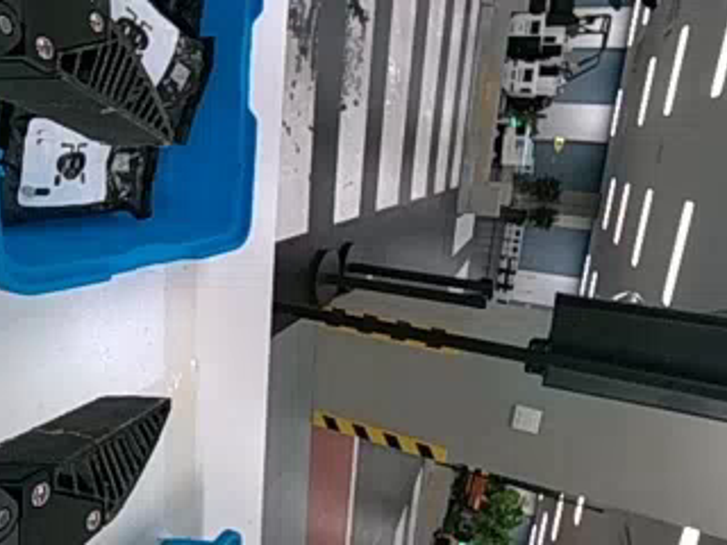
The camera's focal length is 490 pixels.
**Is distance camera to the spot at pixel (323,482) smaller than 2m?**
no

**Give the depth of the spot at pixel (26,200) relative to the camera. (Unit: meters)**
approx. 0.29m

**Distance of the spot at pixel (394,157) from the lens, in meters?**
approx. 3.67m

